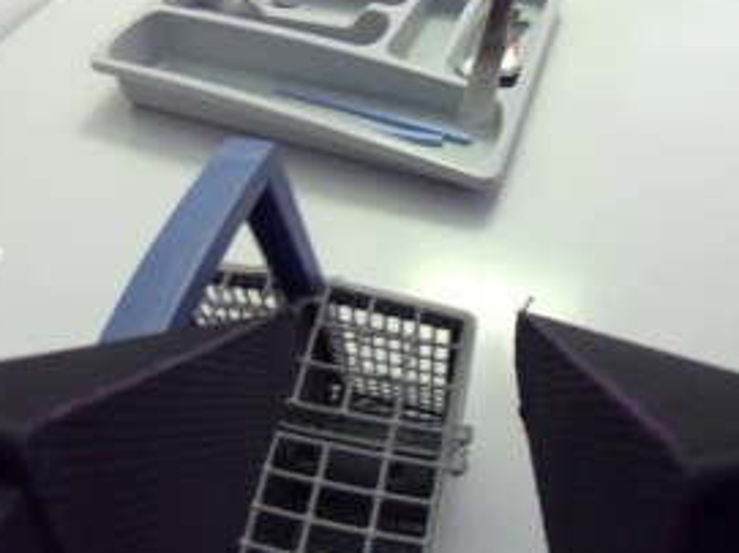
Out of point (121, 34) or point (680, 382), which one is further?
point (121, 34)

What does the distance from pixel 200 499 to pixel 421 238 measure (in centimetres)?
34.3

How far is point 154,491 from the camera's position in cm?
7.0

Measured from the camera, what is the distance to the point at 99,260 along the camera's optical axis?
16.67 inches

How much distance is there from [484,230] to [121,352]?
36.0 cm

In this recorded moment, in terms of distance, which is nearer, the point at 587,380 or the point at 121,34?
the point at 587,380

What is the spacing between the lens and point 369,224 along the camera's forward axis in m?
0.425

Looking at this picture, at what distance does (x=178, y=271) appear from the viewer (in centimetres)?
14.7

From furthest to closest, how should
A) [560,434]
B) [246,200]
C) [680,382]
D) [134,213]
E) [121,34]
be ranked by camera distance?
[121,34], [134,213], [246,200], [560,434], [680,382]

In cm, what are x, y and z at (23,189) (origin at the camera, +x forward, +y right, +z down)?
(46.9, -29.9, -6.1)

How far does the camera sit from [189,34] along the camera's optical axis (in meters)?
0.510

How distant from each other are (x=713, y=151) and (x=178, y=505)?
0.489 m

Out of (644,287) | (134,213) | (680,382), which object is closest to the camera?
(680,382)

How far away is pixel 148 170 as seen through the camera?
471 millimetres

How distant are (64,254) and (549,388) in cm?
42.6

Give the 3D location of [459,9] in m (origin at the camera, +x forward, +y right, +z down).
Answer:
(0.526, 0.081, -0.245)

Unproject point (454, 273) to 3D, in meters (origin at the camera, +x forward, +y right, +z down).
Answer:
(0.398, 0.054, -0.001)

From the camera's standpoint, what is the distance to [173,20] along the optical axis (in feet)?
1.656

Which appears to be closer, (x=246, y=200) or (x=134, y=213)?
(x=246, y=200)

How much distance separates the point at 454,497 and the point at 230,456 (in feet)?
0.830

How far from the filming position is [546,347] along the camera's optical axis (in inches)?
3.51

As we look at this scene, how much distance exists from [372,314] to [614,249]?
0.722ft

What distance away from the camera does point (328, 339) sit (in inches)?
9.89
